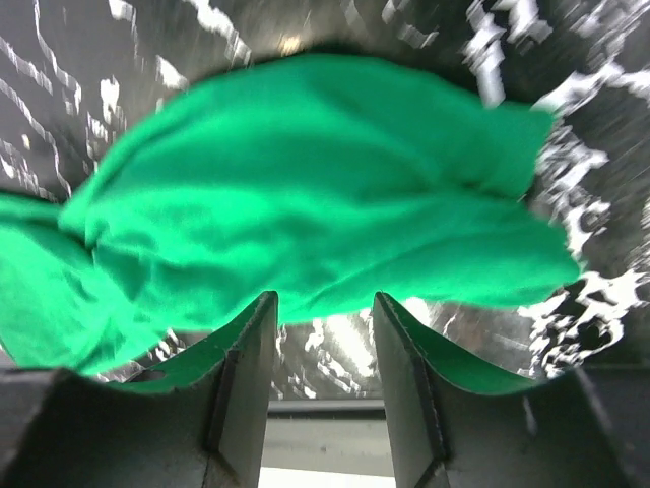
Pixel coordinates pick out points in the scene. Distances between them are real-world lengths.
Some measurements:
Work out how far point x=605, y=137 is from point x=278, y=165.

Approximately 13.6 cm.

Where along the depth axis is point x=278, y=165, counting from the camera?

Point x=278, y=165 sits about 16.3 cm away.

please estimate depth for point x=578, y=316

23.0 cm from the camera.

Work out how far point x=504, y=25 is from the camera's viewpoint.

Around 14.7 cm.

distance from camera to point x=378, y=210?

About 15.6 cm from the camera.

